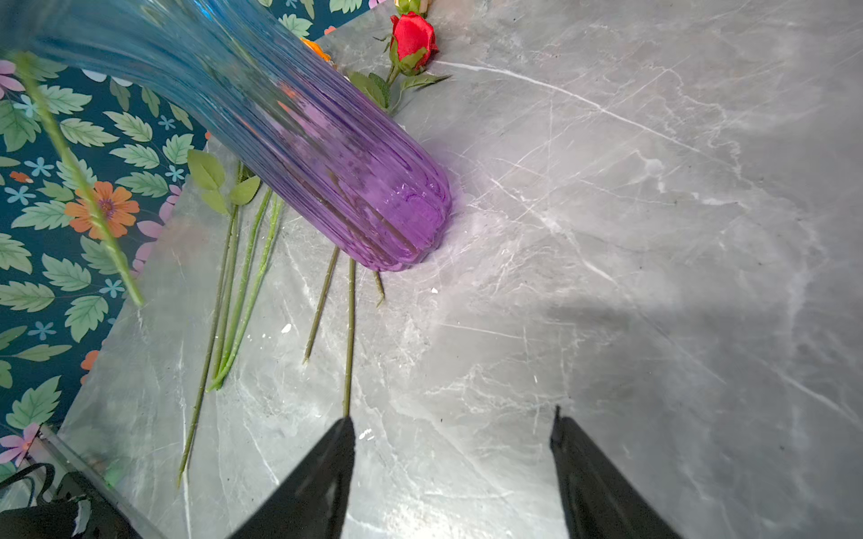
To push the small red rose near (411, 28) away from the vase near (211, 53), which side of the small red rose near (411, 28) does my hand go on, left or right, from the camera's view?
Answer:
left
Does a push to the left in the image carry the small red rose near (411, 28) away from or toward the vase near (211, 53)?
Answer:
toward
